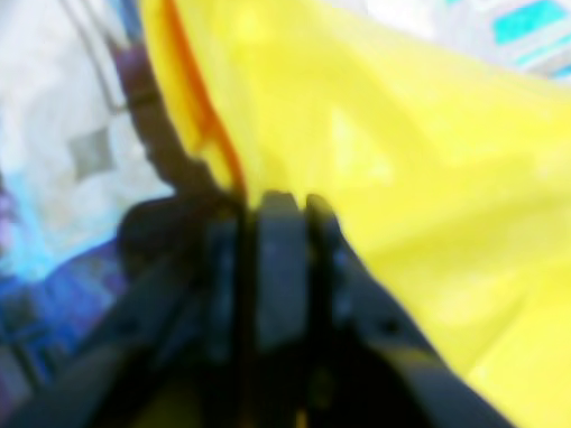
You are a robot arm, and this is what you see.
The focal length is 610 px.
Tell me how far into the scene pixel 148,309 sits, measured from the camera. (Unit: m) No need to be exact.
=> ~0.09 metres.
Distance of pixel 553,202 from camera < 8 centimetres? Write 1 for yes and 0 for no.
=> 0
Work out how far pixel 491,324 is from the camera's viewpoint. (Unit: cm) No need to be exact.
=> ~13 centimetres.
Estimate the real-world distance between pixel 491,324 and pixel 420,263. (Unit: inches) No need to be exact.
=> ~1 inch.
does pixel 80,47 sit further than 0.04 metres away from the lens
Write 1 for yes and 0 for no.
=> 1
